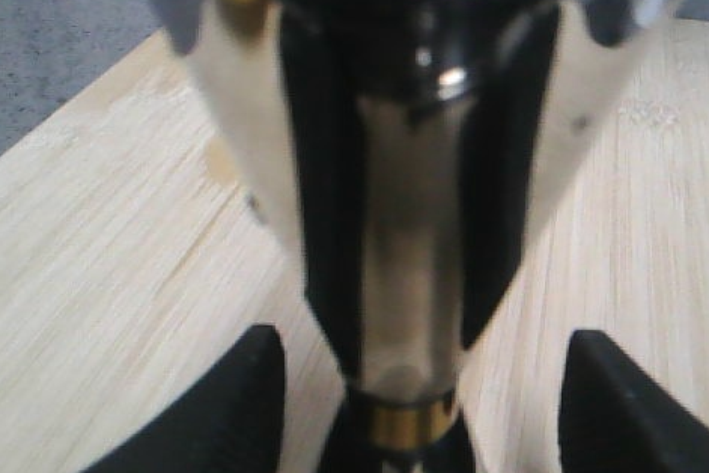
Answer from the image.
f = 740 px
which direction should the robot hand go, and how much, to face the jigger straight on
A) 0cm to the left and 6cm up
B) 0cm to the left and 6cm down
Answer:
A) 0cm to the left and 6cm up
